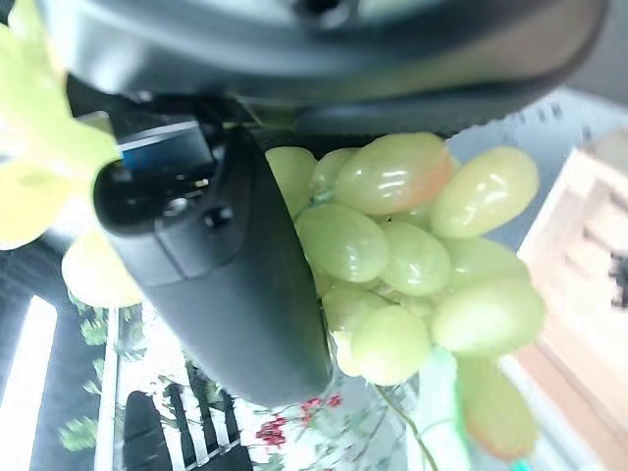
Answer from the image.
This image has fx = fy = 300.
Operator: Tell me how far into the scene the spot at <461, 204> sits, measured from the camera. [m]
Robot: ~0.085m
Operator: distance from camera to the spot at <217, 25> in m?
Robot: ~0.039m
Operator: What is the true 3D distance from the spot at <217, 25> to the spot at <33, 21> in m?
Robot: ~0.058m
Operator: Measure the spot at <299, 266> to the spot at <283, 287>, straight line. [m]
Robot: ~0.009m
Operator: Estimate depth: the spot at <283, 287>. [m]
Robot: ~0.064m
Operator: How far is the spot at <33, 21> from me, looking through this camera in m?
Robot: ~0.063m
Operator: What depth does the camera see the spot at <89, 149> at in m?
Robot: ~0.072m
